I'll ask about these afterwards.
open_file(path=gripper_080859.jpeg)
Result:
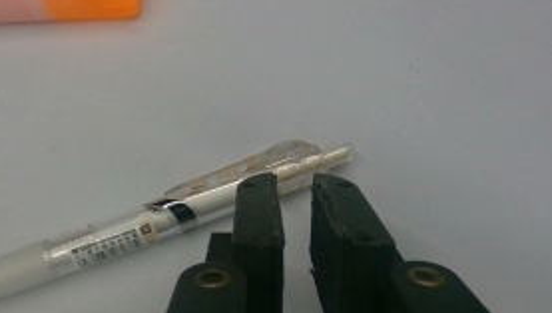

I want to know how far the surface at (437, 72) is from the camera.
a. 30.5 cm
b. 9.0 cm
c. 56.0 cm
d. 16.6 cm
d.

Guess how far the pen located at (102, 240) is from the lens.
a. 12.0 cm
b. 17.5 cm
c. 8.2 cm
a.

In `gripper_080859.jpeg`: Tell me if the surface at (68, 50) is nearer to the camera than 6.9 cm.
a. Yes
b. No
b.

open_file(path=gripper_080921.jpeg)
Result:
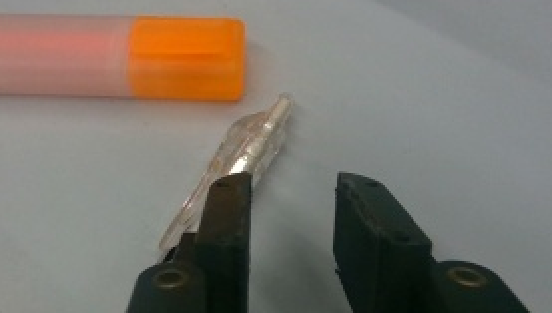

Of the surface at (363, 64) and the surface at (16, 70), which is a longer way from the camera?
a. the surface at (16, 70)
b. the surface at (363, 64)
b.

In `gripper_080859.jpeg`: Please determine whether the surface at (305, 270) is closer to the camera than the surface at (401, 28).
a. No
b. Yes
b.

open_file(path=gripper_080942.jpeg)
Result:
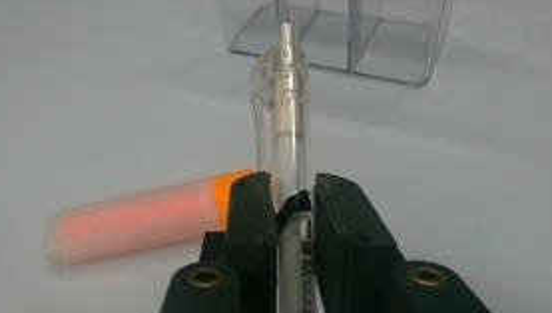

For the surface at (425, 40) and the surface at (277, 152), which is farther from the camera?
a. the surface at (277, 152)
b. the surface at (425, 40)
b.

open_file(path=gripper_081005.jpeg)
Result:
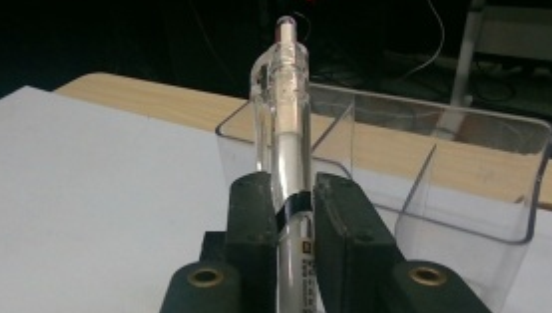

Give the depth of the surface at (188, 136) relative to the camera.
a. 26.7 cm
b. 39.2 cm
b.

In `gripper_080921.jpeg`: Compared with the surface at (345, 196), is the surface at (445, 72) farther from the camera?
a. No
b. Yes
b.

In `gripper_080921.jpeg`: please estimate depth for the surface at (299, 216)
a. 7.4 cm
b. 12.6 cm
b.

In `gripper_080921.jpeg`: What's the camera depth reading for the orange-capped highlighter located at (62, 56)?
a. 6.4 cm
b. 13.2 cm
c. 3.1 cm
b.

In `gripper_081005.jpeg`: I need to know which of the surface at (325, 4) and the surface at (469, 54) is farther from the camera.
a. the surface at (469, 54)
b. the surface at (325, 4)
b.

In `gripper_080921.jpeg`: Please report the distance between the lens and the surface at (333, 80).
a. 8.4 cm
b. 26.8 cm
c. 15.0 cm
c.

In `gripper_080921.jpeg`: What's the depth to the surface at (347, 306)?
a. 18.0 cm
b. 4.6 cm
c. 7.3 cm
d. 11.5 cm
d.

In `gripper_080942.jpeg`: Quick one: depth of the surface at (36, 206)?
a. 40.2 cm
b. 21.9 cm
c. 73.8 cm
b.

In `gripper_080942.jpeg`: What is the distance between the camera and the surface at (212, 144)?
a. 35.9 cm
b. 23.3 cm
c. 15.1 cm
b.

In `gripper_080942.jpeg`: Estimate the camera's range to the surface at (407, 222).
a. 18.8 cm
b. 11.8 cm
a.

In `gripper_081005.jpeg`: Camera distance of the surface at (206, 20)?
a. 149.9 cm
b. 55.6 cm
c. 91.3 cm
a.

